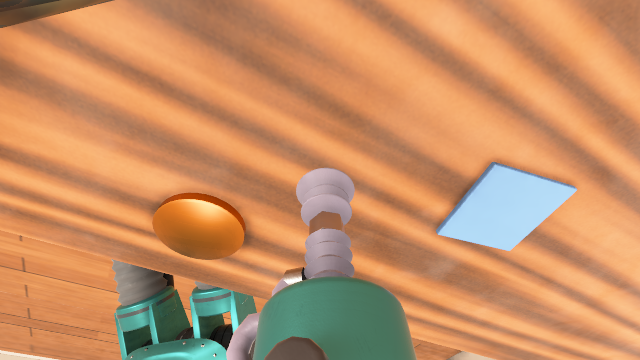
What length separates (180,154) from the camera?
184 mm

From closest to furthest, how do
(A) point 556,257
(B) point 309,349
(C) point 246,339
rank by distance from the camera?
(B) point 309,349
(C) point 246,339
(A) point 556,257

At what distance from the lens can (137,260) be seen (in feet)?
0.812

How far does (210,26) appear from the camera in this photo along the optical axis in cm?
14.1

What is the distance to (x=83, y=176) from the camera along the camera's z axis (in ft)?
0.634

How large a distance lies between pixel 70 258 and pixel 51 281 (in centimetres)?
27.0

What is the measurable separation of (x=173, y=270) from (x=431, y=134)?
0.238m

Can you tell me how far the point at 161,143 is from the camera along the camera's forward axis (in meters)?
0.179

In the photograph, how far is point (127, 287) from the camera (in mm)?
612

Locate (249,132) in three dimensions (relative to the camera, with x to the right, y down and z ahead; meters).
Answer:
(-0.043, -0.029, 0.176)

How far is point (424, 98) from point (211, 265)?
0.703ft

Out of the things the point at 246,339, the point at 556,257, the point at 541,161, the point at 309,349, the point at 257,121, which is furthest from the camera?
the point at 556,257

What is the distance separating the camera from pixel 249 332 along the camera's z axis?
0.272 ft

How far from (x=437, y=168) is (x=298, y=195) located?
0.113 metres

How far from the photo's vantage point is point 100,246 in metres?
0.236

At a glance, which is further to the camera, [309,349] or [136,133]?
[136,133]

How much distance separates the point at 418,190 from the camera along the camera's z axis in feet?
0.676

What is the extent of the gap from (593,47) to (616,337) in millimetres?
395

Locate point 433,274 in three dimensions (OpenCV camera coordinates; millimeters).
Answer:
(104, 87, 268)

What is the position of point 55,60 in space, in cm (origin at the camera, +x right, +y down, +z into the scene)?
(-13.5, -6.1, 14.9)

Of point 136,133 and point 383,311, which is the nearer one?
point 383,311

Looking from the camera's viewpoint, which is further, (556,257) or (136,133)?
(556,257)

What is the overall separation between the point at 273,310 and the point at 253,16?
131 mm
